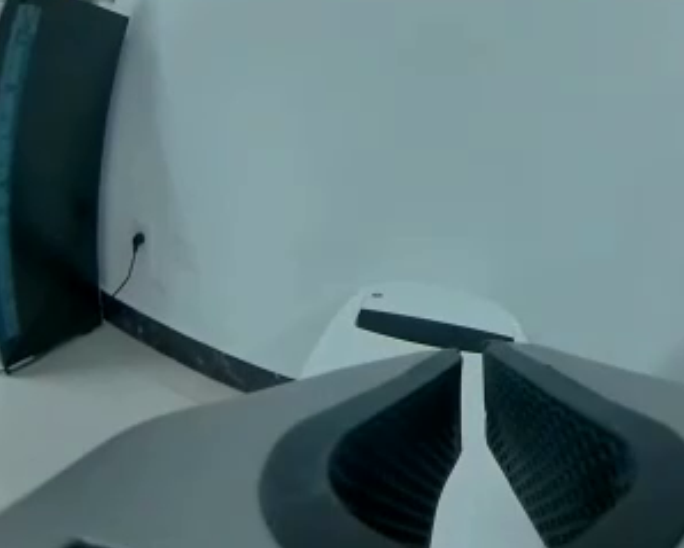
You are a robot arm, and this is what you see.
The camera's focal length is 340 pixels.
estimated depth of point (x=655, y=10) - 41.6 centimeters
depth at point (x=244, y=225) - 96.9 centimeters
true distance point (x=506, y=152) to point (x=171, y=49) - 99.7 centimeters
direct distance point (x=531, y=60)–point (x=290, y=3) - 63.2 centimeters
